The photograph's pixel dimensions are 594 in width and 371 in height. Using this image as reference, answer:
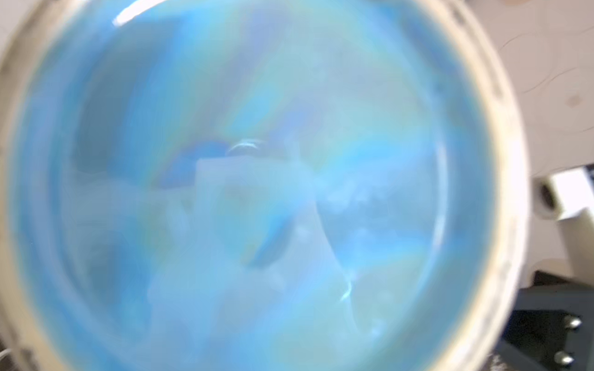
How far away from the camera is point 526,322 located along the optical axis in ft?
0.766

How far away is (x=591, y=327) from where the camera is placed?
0.208 meters

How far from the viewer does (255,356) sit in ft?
0.260

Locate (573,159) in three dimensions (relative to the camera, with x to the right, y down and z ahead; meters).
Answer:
(0.480, -0.041, 0.633)

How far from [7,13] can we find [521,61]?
89.9cm

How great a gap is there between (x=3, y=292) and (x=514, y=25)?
85.4cm

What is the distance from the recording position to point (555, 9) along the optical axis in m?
0.643

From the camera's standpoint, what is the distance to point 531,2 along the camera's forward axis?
66.9cm

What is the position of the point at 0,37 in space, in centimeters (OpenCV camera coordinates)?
(-45.3, -21.3, 41.7)

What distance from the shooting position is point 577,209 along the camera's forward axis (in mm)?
242

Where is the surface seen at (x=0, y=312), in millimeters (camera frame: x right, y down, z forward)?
(-63, 25, 56)

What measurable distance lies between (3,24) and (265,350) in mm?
605

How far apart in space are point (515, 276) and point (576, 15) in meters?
0.741

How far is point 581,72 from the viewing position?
2.031 feet

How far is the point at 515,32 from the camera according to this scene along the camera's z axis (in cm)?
69.0

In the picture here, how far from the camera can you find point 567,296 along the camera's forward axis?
0.713 feet
